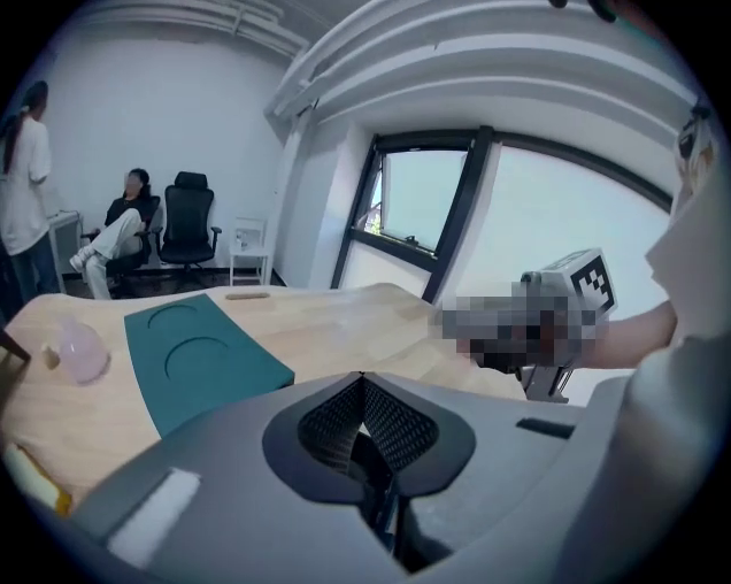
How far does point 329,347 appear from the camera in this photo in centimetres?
34.9

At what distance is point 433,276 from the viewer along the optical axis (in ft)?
3.300

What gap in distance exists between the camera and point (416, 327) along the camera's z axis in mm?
543

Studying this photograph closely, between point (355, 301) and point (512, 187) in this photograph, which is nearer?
point (355, 301)

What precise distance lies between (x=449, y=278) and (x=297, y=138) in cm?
192.9

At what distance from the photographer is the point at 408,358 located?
1.270 feet

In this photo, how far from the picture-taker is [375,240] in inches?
53.25

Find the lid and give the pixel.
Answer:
[199, 355]

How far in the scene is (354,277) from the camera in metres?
1.622

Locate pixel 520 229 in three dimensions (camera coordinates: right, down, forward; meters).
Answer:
(0.849, -0.341, 0.735)

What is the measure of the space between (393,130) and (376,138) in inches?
7.61

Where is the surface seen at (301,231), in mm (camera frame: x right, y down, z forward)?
(-648, -613, 1649)

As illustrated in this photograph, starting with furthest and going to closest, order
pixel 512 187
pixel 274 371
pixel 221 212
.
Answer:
pixel 221 212 > pixel 512 187 > pixel 274 371

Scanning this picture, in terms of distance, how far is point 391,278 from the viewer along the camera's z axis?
4.386 feet

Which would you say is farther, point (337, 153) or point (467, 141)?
point (337, 153)

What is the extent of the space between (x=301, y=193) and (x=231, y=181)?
34.33 inches

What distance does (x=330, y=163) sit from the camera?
4.122 ft

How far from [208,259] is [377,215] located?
5.580ft
